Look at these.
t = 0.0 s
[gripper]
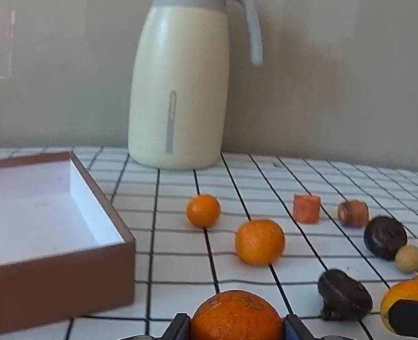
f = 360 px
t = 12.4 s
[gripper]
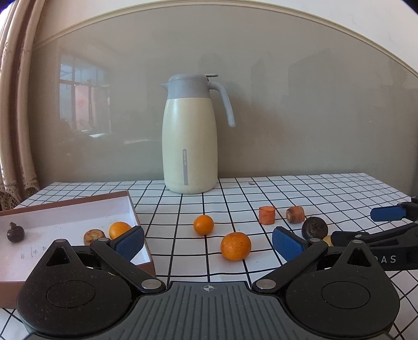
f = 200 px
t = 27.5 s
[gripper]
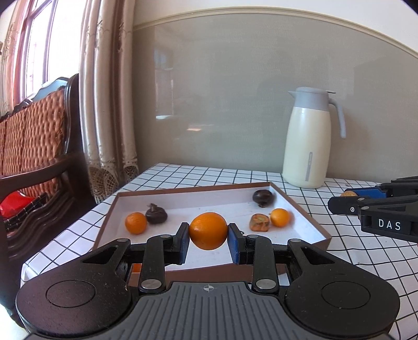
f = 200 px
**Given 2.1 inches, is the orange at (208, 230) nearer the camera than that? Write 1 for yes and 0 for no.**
0

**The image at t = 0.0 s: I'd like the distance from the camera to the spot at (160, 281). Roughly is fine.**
10 inches, roughly.

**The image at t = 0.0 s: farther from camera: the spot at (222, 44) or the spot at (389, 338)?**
The spot at (222, 44) is farther.

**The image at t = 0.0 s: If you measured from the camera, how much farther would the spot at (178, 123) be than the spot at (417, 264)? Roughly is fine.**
Just about 7 inches.

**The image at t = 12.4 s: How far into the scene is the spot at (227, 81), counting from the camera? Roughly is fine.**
20 inches, roughly.

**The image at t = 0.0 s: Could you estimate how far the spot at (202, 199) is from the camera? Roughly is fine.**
The depth is 13 inches.

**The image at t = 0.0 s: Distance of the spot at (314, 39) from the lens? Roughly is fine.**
Around 23 inches.

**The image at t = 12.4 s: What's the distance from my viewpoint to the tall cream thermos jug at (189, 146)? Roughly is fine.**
I'd estimate 16 inches.

